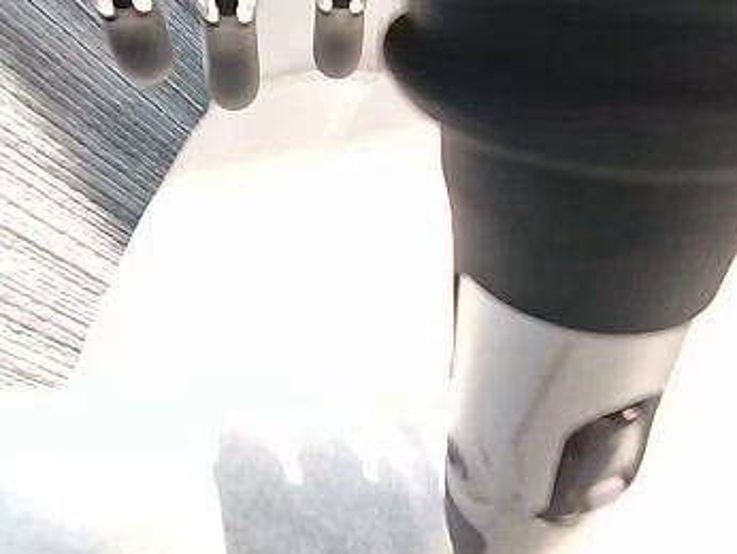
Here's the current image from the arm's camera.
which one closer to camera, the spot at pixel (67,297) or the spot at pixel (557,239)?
the spot at pixel (557,239)

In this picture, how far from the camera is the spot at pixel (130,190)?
45.3 cm

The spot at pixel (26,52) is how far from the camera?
39.4 cm

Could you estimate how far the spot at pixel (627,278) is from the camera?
6.2 cm

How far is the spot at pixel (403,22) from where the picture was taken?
6.0 cm

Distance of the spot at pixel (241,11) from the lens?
16.5 cm

